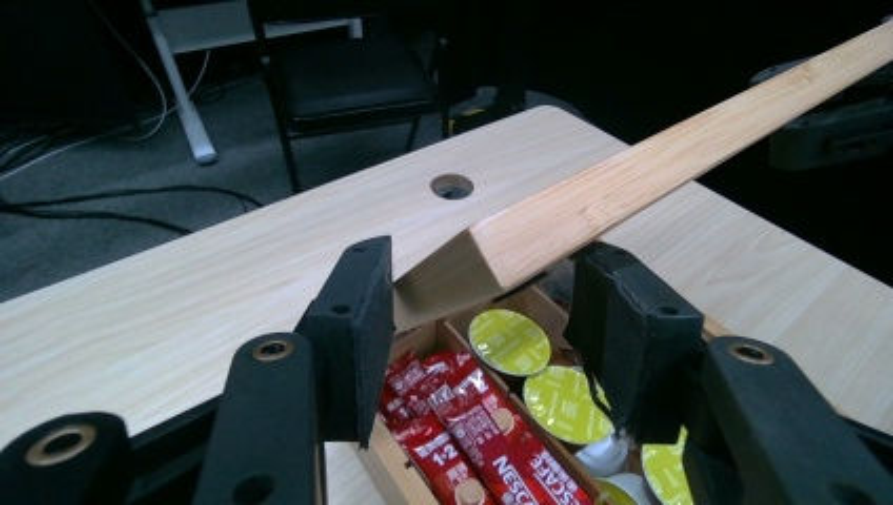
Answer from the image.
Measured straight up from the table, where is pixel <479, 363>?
~7.3cm

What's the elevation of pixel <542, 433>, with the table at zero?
~7.3cm

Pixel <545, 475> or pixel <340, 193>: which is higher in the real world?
Pixel <545, 475>

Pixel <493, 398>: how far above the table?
~7.3cm

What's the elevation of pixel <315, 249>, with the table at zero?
~0.0cm

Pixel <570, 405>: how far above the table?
~7.2cm

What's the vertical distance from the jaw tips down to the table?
~22.9cm

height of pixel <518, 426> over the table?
~7.3cm

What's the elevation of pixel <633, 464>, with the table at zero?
~2.0cm

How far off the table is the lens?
~31.3cm

